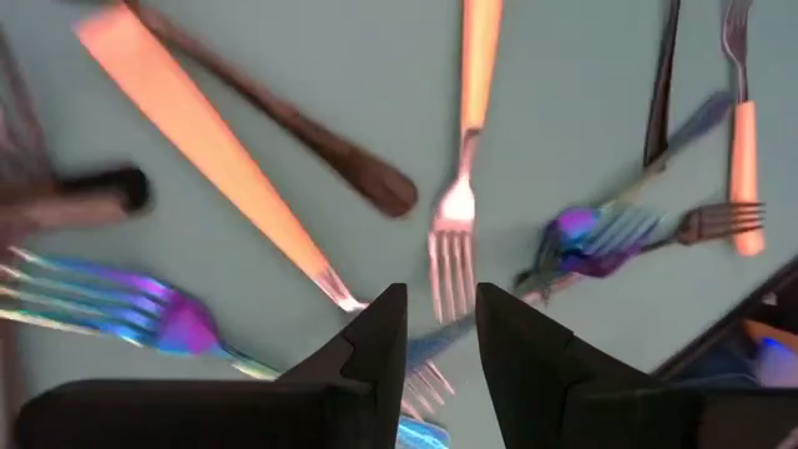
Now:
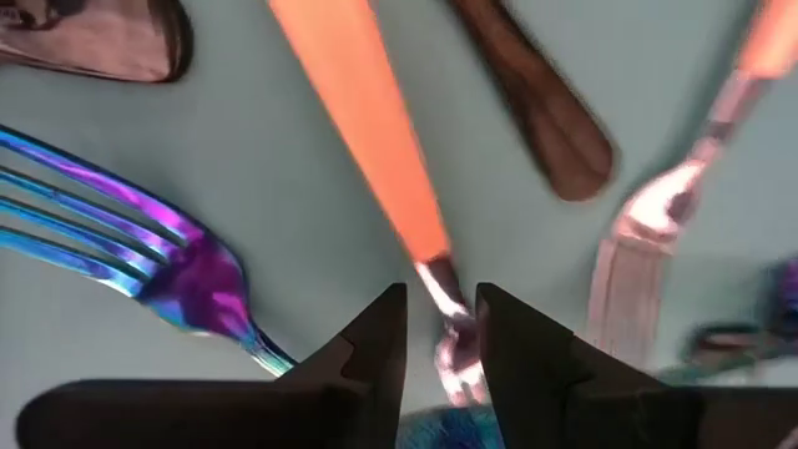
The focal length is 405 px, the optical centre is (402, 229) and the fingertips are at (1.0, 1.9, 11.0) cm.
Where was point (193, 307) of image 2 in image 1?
[182, 341]
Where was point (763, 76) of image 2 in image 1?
[472, 128]
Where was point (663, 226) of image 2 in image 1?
[461, 216]
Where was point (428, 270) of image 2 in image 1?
[321, 280]
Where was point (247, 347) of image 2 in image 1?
[226, 359]
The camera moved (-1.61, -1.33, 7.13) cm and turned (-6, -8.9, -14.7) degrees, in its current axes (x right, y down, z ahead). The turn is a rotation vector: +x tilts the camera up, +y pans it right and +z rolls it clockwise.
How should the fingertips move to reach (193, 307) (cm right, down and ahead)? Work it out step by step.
Same point in image 1: (182, 341)
Lens distortion: small
With the camera's turn undone = (182, 341) rotated by (6, 8.9, 14.7) degrees = (246, 244)
Disparity in y = 244 - 307 = -63 px
Pixels from centre = 244 - 229 = 15 px
Depth = (focal length × move down - pixels from centre × move ahead) / disparity = (405 × (-1.33) - 15 × 7.13) / (-63) = (-538.65 - 106.95) / (-63) = -645.6 / (-63) = 10.2 cm
Right of the camera = (x - centre x) × depth / focal length = (193 - 402) × 10.2 / 405 = -5.3 cm
Down from the camera = (y - centre y) × depth / focal length = (307 - 229) × 10.2 / 405 = 2.0 cm
Offset = (right, down, depth) - fingertips = (-5.3, 2.0, 10.2) - (1.0, 1.9, 11.0) = (-6.3, 0.1, -0.8) cm
Between the fingers? no
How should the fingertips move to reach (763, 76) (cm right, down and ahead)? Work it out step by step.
Same point in image 1: (472, 128)
Lens distortion: small
With the camera's turn undone = (472, 128) rotated by (6, 8.9, 14.7) degrees = (573, 108)
Disparity in x = 573 - 763 = -190 px
Pixels from centre = 573 - 402 = 171 px
Depth = (focal length × move right - pixels from centre × move ahead) / disparity = (405 × (-1.61) - 171 × 7.13) / (-190) = (-652.05 - 1219.23) / (-190) = -1871.28 / (-190) = 9.8 cm
Right of the camera = (x - centre x) × depth / focal length = (763 - 402) × 9.8 / 405 = 8.7 cm
Down from the camera = (y - centre y) × depth / focal length = (76 - 229) × 9.8 / 405 = -3.7 cm
Offset = (right, down, depth) - fingertips = (8.7, -3.7, 9.8) - (1.0, 1.9, 11.0) = (7.7, -5.6, -1.2) cm
Between the fingers? no
